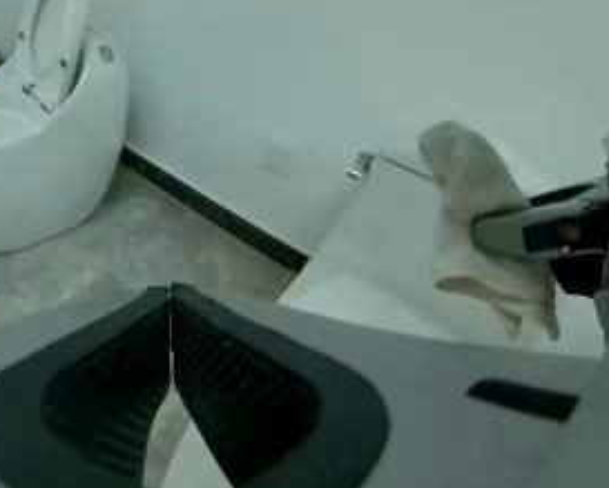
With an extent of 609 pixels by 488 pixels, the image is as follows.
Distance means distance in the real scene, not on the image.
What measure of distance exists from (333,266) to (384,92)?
42.0cm

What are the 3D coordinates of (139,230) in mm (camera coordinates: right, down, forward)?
(-522, -20, 1028)

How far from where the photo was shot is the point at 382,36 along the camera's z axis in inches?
27.23

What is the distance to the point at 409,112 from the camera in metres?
0.782

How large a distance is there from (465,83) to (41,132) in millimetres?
956

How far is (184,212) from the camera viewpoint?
1162 millimetres

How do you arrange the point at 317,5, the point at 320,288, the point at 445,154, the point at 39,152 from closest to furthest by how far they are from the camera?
the point at 445,154 → the point at 320,288 → the point at 39,152 → the point at 317,5

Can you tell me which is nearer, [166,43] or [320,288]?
[320,288]

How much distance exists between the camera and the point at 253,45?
0.775m

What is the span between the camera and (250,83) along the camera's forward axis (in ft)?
2.761

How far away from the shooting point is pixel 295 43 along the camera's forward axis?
0.748 metres

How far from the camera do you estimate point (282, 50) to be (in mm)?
764

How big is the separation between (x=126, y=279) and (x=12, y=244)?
0.349 meters

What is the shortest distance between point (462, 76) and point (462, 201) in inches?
22.09

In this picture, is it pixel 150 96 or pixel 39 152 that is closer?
pixel 39 152

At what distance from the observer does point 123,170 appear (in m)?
1.186

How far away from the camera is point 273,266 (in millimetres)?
1155

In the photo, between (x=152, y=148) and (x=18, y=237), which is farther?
(x=152, y=148)

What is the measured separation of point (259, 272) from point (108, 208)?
1.821 ft

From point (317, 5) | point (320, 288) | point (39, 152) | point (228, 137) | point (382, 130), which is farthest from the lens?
point (228, 137)

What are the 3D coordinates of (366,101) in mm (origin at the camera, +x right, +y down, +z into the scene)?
(164, -322, 791)

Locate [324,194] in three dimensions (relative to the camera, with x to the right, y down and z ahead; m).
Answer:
(0.058, -0.133, 0.982)

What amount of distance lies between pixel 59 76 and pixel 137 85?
43.9 centimetres
